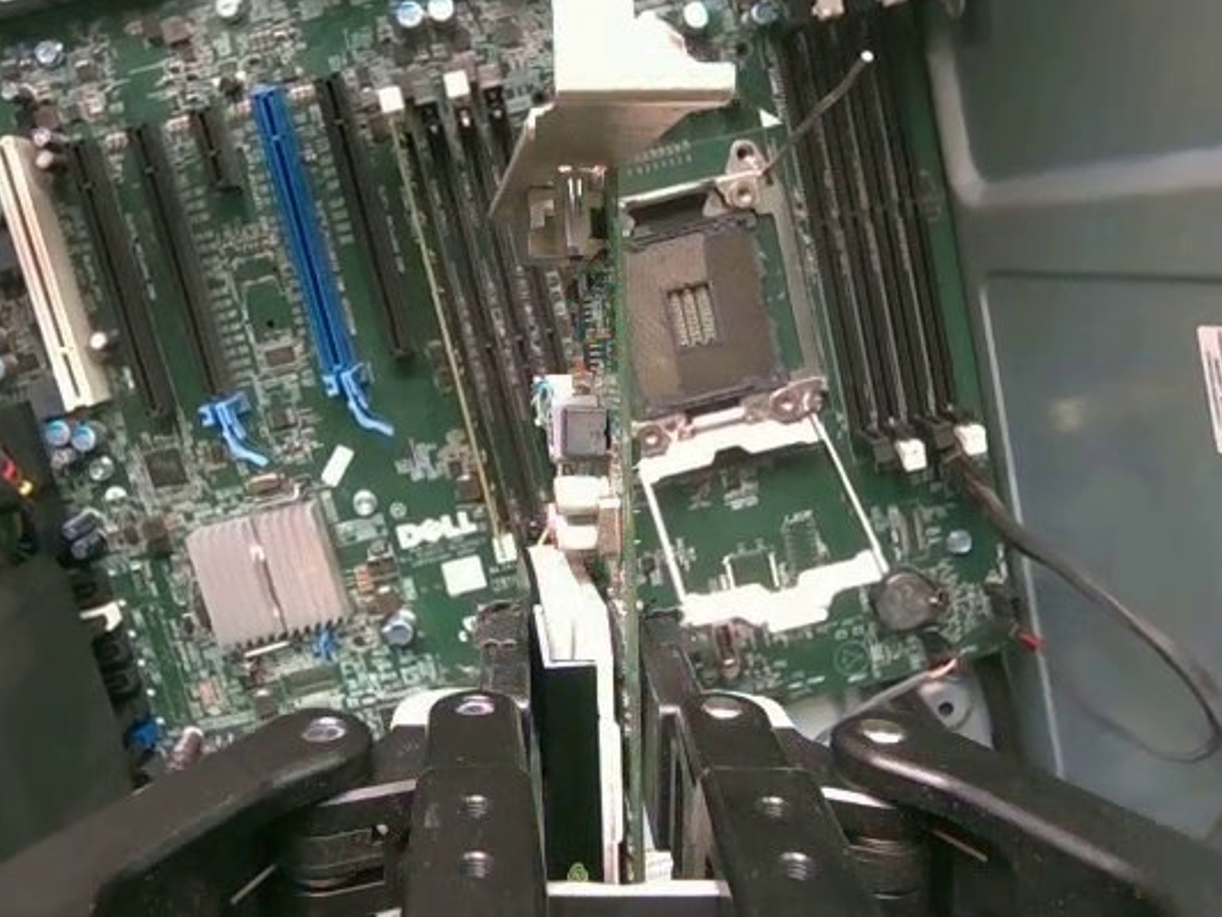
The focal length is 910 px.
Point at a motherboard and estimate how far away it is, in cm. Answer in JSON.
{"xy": [318, 394], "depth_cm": 29.9}
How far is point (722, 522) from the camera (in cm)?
31.0
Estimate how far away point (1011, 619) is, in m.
0.31
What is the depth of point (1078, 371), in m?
0.25
